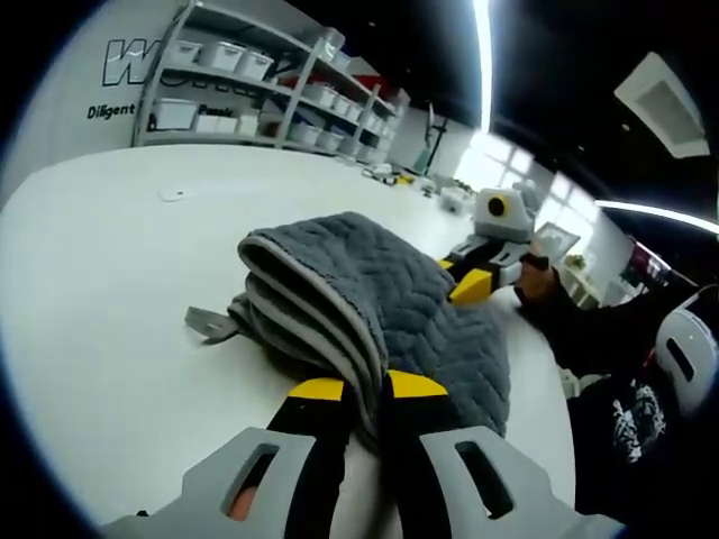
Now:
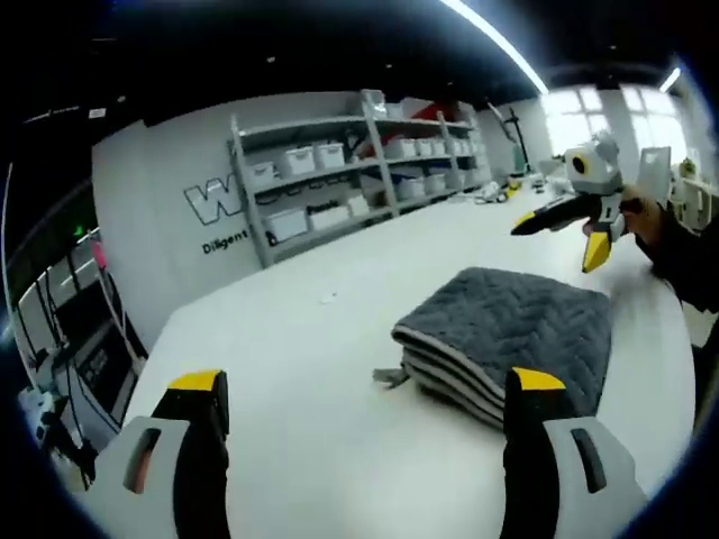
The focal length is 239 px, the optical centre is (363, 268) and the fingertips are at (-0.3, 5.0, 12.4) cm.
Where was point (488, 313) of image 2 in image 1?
[370, 282]
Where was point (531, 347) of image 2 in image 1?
[417, 351]
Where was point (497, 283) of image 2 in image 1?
[389, 248]
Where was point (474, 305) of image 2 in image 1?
[355, 263]
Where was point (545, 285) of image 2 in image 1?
[443, 280]
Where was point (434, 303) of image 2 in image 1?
[306, 232]
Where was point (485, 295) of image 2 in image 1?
[373, 258]
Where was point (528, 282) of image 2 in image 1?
[427, 265]
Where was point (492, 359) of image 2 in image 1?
[377, 335]
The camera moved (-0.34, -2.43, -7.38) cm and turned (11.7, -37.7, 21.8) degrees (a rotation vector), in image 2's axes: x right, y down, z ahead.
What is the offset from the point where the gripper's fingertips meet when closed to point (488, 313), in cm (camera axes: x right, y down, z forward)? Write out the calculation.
In image 1: (370, 282)
Lens distortion: too large to triangulate
Estimated depth: about 19.1 cm
Right of the camera: about 11.2 cm
Down from the camera: about 4.1 cm
Offset = (right, down, depth) - fingertips = (11.2, 4.1, 19.1) - (-0.3, 5.0, 12.4) = (11.5, -0.9, 6.7) cm
Would closing now pinch that exact spot? no
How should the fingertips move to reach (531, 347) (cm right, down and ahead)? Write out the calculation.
In image 1: (417, 351)
Lens distortion: too large to triangulate
Estimated depth: about 13.6 cm
Right of the camera: about 12.3 cm
Down from the camera: about 5.8 cm
Offset = (right, down, depth) - fingertips = (12.3, 5.8, 13.6) - (-0.3, 5.0, 12.4) = (12.6, 0.8, 1.2) cm
Would closing now pinch that exact spot? no
